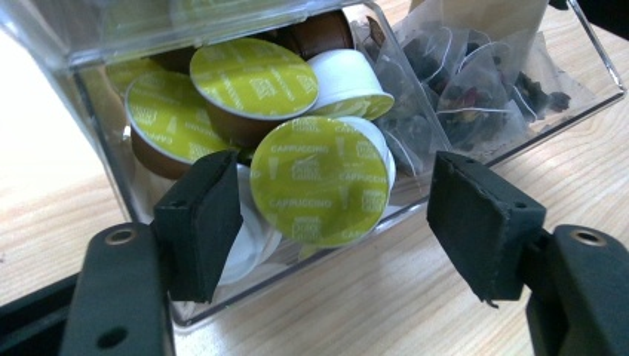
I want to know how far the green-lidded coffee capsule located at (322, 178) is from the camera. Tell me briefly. The range from the camera to the green-lidded coffee capsule located at (322, 178) is 11.9 cm.
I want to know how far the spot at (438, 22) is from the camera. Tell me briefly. The range from the camera to the spot at (438, 22) is 21.3 cm.
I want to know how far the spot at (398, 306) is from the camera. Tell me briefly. The range from the camera to the spot at (398, 306) is 18.2 cm.
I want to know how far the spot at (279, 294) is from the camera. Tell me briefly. The range from the camera to the spot at (279, 294) is 18.3 cm.
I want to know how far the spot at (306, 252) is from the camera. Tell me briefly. The range from the camera to the spot at (306, 252) is 11.6 cm.
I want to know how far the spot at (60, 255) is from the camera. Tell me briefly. The range from the camera to the spot at (60, 255) is 18.9 cm.
